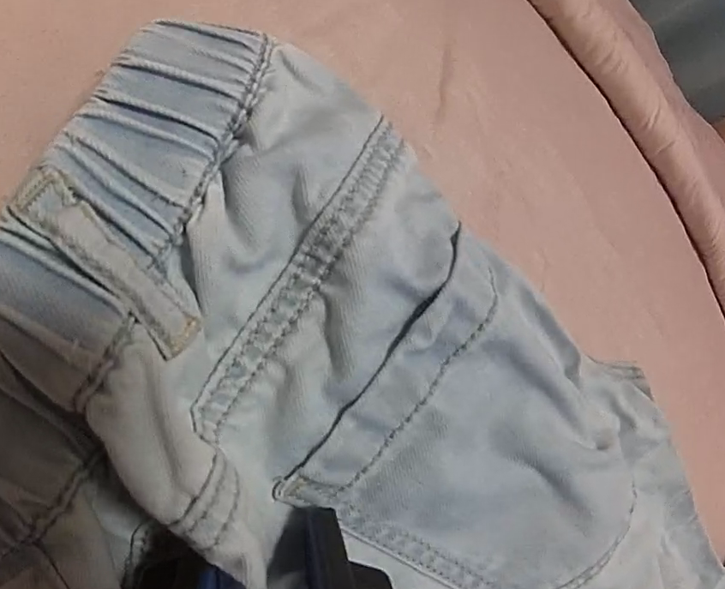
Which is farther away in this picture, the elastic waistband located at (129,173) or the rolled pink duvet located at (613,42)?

Probably the rolled pink duvet.

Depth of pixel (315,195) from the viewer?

Estimated at 134 millimeters.

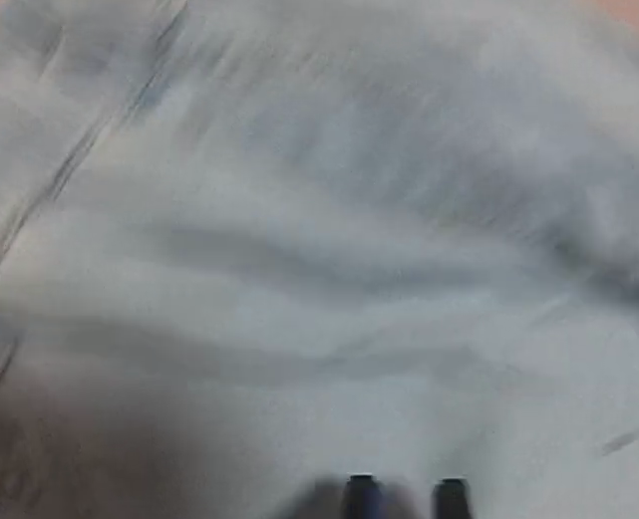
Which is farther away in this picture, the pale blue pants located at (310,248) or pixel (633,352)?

Probably pixel (633,352).

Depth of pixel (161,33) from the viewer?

Estimated at 151 millimeters.

